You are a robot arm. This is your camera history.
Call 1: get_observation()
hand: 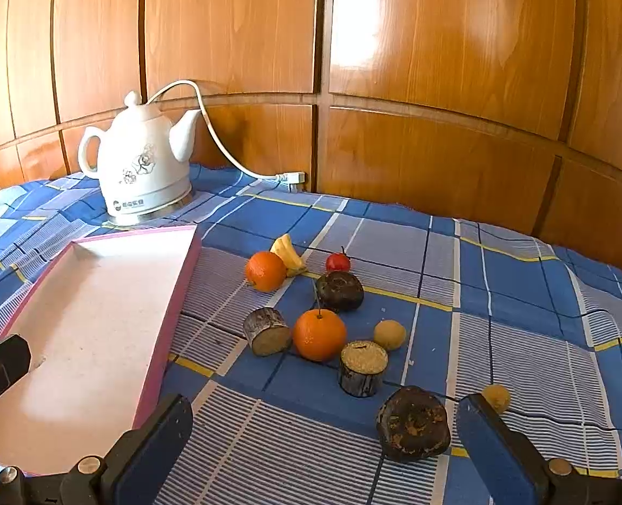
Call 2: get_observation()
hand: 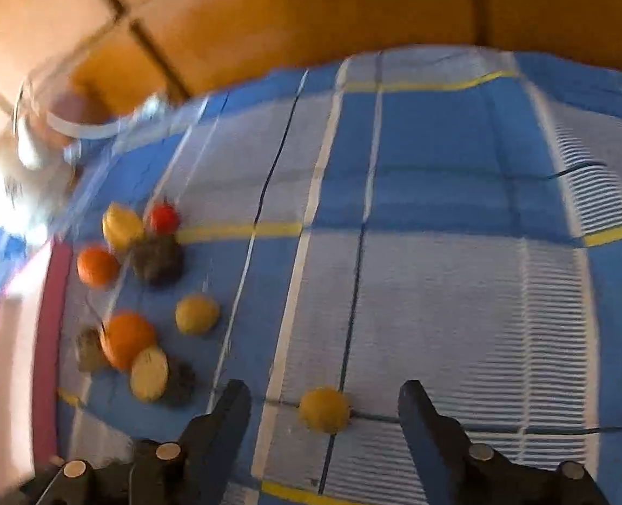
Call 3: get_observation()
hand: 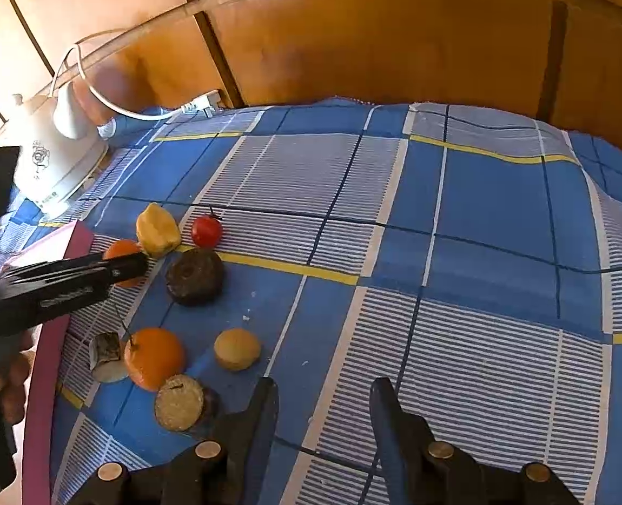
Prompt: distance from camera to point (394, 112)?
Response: 30.8 cm

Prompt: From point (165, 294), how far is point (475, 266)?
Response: 22.6 cm

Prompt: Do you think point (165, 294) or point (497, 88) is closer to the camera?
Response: Point (165, 294)

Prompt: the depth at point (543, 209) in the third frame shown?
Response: 21.0 cm

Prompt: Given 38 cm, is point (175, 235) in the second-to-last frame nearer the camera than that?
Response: Yes

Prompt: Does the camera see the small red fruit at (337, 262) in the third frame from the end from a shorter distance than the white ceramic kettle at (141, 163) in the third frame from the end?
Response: Yes

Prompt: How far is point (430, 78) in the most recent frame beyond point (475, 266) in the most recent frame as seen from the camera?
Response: 11.5 cm

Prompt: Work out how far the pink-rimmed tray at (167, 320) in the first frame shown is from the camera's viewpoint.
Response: 24.4 cm

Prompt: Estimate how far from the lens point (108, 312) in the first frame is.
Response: 27.9 cm

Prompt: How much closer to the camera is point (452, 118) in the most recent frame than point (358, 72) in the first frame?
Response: 15.7 cm

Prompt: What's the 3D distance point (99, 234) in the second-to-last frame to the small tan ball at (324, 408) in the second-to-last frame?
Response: 30.6 cm

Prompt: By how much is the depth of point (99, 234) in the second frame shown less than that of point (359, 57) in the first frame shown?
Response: 12.1 cm

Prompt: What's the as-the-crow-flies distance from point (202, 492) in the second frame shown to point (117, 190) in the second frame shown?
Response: 37.6 cm

